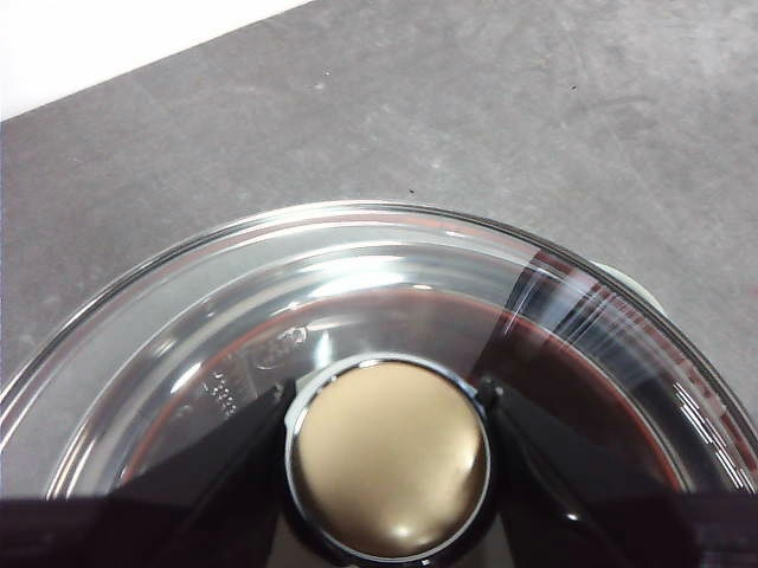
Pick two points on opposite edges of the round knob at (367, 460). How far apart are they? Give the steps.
Physical size ≈ 3.7 cm
Endpoints: (291, 460), (487, 460)
Apparent size = 487 - 291 = 196 px
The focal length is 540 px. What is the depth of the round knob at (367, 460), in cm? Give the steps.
Depth = focal length * physical size / apparent size = 540 * 3.7 / 196 = 10.2 cm
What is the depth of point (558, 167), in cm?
47.2
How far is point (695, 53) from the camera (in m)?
0.58
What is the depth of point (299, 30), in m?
0.58
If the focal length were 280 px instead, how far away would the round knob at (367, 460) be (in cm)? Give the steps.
Depth = focal length * physical size / apparent size = 280 * 3.7 / 196 = 5.3 cm
